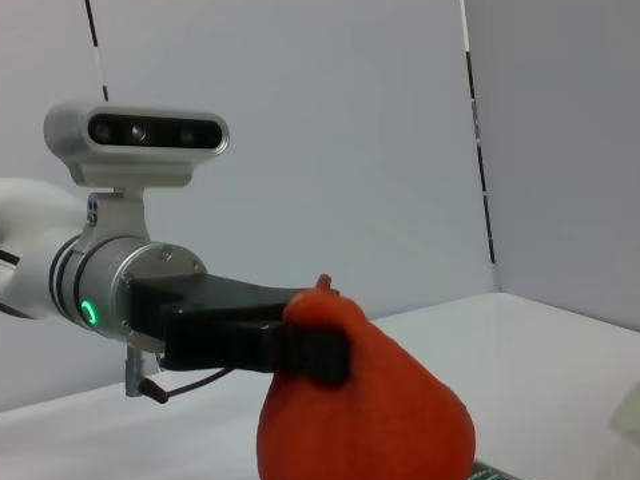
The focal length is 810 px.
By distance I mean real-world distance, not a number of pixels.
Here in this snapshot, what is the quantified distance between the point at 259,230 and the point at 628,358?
15.53 inches

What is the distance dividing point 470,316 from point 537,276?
0.274 feet

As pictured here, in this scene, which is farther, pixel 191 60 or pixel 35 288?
pixel 191 60

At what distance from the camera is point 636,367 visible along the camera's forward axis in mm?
666

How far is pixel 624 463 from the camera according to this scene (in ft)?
1.676

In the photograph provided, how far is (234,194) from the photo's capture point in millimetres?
870

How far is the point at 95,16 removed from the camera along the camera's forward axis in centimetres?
80.8

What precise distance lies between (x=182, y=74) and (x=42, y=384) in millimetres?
348

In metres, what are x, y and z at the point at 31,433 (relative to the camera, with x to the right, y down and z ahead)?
(-0.259, 0.174, 0.727)

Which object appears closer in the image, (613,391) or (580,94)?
(613,391)

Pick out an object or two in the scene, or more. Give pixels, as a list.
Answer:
- orange [362, 441]

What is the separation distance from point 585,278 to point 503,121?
0.194 m

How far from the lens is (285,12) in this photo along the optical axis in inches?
33.68

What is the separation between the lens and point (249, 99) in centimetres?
85.9

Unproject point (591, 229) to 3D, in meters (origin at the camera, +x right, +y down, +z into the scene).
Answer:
(0.258, -0.010, 0.778)

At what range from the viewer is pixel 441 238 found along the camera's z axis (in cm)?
93.7

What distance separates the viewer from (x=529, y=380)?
0.672 m

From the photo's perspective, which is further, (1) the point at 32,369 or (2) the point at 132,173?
(1) the point at 32,369
